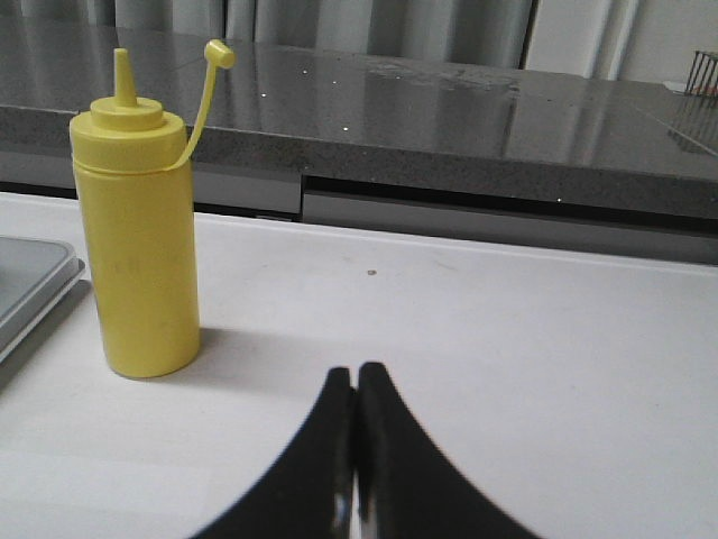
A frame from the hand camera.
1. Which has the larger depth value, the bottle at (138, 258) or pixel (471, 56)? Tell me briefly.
Pixel (471, 56), I'd say.
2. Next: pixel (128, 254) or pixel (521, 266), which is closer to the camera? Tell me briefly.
Should be pixel (128, 254).
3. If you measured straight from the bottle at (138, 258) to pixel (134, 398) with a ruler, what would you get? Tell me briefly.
It's about 0.094 m.
